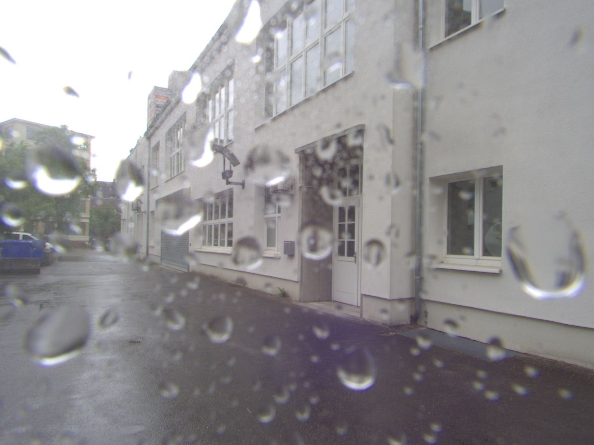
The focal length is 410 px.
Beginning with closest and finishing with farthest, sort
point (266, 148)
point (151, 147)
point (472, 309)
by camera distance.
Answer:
point (472, 309), point (266, 148), point (151, 147)

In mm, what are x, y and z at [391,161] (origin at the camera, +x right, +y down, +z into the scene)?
(1621, -998, 7064)

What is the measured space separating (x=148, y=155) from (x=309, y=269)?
22347 millimetres

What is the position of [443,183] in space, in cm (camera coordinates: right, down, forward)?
(256, -65, 721)

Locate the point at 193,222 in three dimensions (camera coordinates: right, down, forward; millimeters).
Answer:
(-4639, 2, 18076)

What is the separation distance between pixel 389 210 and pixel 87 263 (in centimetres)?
2178

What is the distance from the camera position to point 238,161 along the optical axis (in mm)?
12689

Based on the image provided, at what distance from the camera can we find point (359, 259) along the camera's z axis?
357 inches

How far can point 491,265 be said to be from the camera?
21.0 ft

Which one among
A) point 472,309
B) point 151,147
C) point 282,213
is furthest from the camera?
point 151,147

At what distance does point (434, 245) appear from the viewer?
7.07 meters

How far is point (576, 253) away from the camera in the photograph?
505cm

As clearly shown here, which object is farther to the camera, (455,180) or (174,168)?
(174,168)

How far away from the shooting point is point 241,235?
13.0 m

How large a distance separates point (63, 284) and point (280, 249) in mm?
7185

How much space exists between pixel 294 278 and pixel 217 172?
697cm

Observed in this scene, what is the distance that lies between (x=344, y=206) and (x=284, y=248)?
1.81 metres

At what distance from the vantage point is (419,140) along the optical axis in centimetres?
711

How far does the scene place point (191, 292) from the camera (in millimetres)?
11289

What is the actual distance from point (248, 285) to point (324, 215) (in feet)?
12.9

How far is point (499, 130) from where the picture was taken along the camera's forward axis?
6.02 metres

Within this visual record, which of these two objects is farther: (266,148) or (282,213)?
(266,148)
